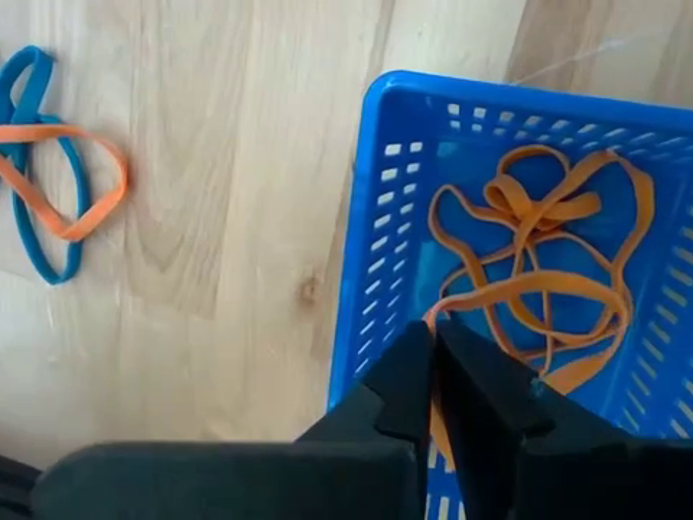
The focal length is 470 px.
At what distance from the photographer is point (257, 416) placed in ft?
0.74

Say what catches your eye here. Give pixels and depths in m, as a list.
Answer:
- blue basket (381, 260): 0.145 m

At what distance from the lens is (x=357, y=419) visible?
0.202 ft

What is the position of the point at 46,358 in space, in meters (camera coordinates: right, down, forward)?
(-0.151, 0.050, 0.248)

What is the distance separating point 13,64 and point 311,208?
13.5 centimetres

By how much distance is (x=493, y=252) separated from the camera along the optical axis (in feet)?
0.56

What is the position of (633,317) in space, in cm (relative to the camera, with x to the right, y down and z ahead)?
(10.4, 2.1, 16.0)

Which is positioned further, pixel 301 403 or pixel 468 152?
pixel 301 403

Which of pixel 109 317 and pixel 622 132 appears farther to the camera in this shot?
pixel 109 317

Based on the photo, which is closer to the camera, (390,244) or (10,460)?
(390,244)

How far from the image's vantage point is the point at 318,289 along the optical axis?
19.7 cm

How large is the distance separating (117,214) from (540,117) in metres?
0.18

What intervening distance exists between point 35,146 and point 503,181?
0.20m

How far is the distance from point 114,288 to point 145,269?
0.067 feet

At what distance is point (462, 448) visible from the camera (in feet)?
0.25

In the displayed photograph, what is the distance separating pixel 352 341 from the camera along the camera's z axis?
136 mm

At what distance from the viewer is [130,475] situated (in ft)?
0.12

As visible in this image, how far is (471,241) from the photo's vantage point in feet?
0.56
